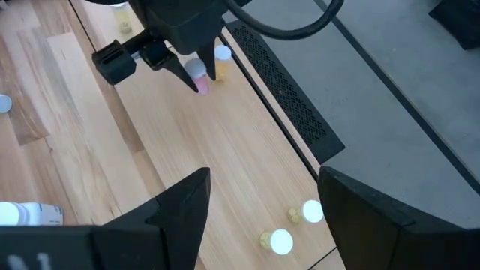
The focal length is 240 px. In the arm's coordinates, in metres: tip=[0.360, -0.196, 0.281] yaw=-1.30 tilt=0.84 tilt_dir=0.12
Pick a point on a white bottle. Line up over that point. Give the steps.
White bottle: pixel (28, 214)
Where the gripper would land: (221, 231)
Offset right in the image ≈ -0.219 m
Offset up in the image ≈ 0.010 m
Image right, in the arm's axes = (cos(yaw), sin(yaw)) = (cos(-1.30), sin(-1.30)) = (0.267, -0.964)
Image up, in the arm's axes = (-sin(yaw), cos(yaw)) = (0.964, 0.267)
Move = offset right × image right + offset up × image up = -0.219 × (0.267, -0.964) + 0.010 × (0.964, 0.267) = (-0.049, 0.214) m
Target = tip + move = (0.360, -0.196) + (-0.049, 0.214) = (0.311, 0.018) m
Distance to move = √((-0.049)² + 0.214²) = 0.220 m
Lined up before the move (within 0.02 m)? 0.220 ≥ 0.02, so no
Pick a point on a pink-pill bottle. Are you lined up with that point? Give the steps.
Pink-pill bottle: pixel (196, 67)
Where the gripper would land: (221, 231)
Offset right in the image ≈ -0.047 m
Offset up in the image ≈ 0.184 m
Image right, in the arm's axes = (cos(yaw), sin(yaw)) = (cos(-1.30), sin(-1.30)) = (0.267, -0.964)
Image up, in the arm's axes = (-sin(yaw), cos(yaw)) = (0.964, 0.267)
Move = offset right × image right + offset up × image up = -0.047 × (0.267, -0.964) + 0.184 × (0.964, 0.267) = (0.165, 0.094) m
Target = tip + move = (0.360, -0.196) + (0.165, 0.094) = (0.525, -0.102) m
Distance to move = √(0.165² + 0.094²) = 0.190 m
Lined up (within 0.02 m)? 0.190 ≥ 0.02, so no
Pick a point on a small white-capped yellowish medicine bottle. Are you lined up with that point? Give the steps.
Small white-capped yellowish medicine bottle: pixel (222, 49)
Where the gripper would land: (221, 231)
Offset right in the image ≈ -0.015 m
Offset up in the image ≈ 0.244 m
Image right, in the arm's axes = (cos(yaw), sin(yaw)) = (cos(-1.30), sin(-1.30)) = (0.267, -0.964)
Image up, in the arm's axes = (-sin(yaw), cos(yaw)) = (0.964, 0.267)
Move = offset right × image right + offset up × image up = -0.015 × (0.267, -0.964) + 0.244 × (0.964, 0.267) = (0.231, 0.080) m
Target = tip + move = (0.360, -0.196) + (0.231, 0.080) = (0.591, -0.116) m
Distance to move = √(0.231² + 0.080²) = 0.244 m
Lined up (within 0.02 m)? 0.244 ≥ 0.02, so no
